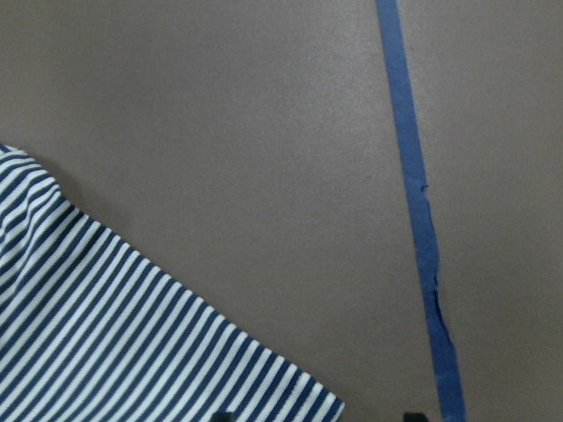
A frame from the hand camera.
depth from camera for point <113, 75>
Approximately 208 millimeters.
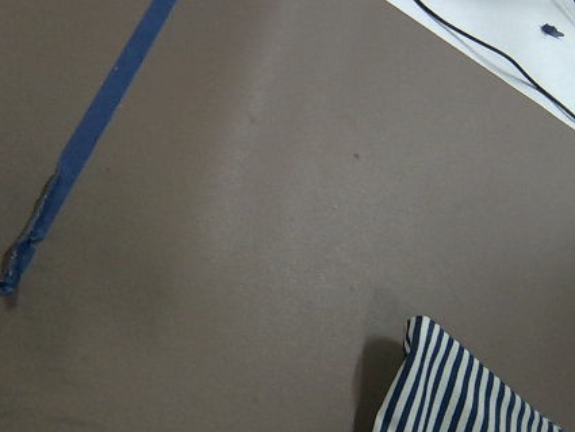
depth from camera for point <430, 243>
Approximately 328 millimeters.
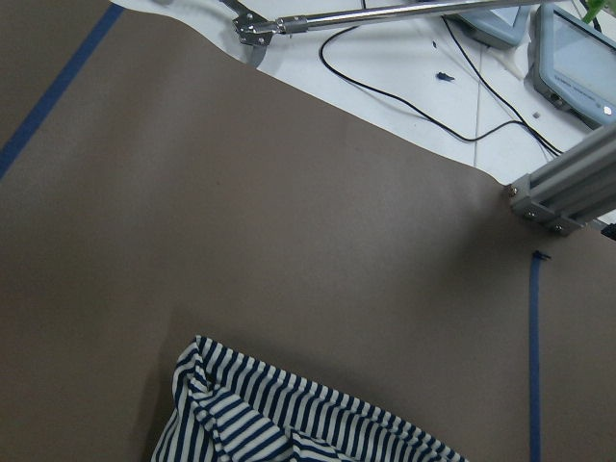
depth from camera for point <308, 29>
Approximately 522 millimeters.
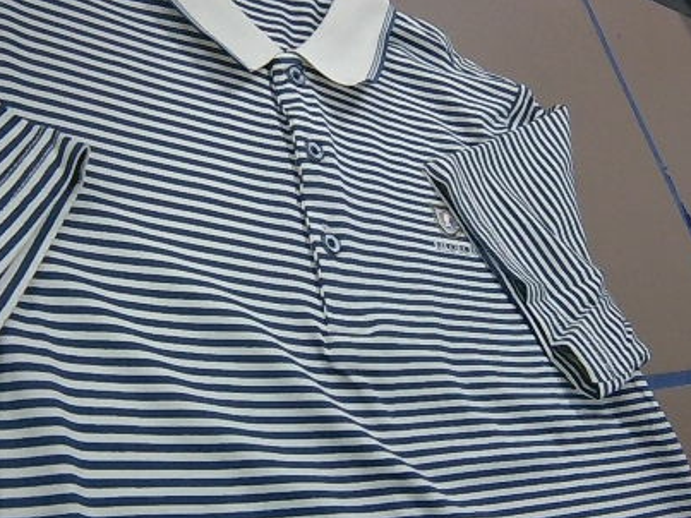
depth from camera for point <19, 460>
Approximately 252 millimeters.
